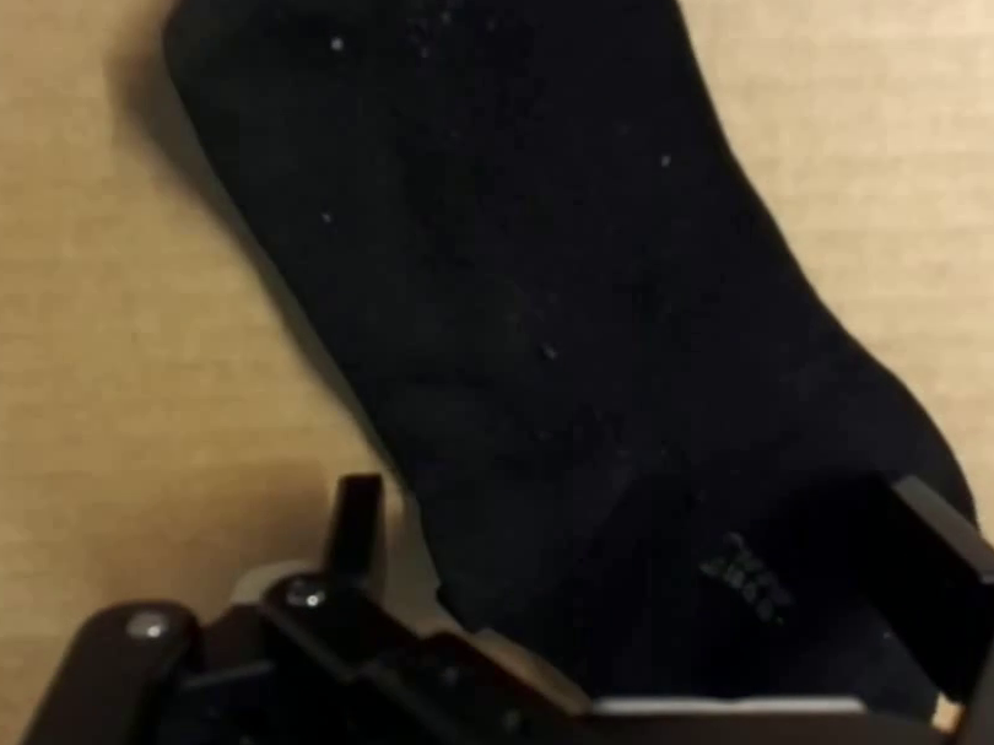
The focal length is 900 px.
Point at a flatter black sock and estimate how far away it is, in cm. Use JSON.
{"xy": [621, 392], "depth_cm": 16.2}
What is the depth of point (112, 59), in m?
0.15
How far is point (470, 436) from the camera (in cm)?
16.2
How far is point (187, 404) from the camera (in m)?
0.17
